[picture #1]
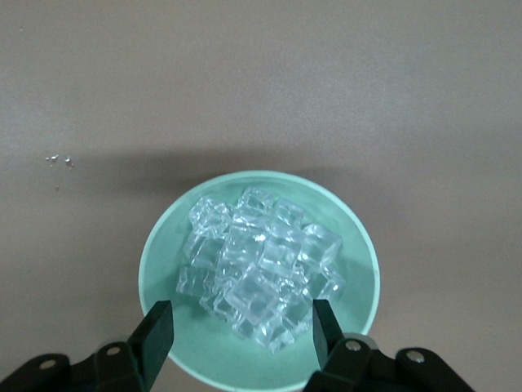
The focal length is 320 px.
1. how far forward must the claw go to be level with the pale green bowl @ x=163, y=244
It's 25 millimeters.
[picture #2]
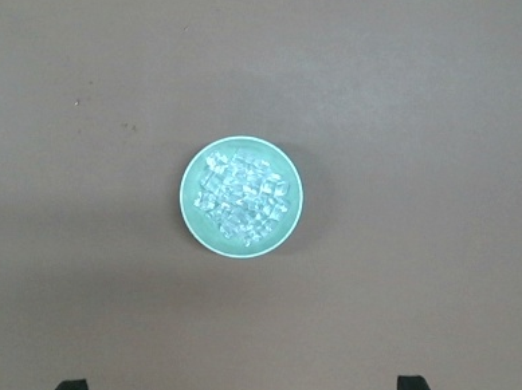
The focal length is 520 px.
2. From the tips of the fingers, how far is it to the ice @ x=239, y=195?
I estimate 441 millimeters.
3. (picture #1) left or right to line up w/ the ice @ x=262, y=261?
For the ice @ x=262, y=261, it's right.
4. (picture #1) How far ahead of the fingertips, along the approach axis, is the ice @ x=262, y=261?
The ice @ x=262, y=261 is 41 millimeters ahead.
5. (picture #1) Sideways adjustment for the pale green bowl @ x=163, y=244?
Something like 47 millimeters left.
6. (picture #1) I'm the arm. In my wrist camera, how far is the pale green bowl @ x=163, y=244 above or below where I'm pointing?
About 29 millimeters up.
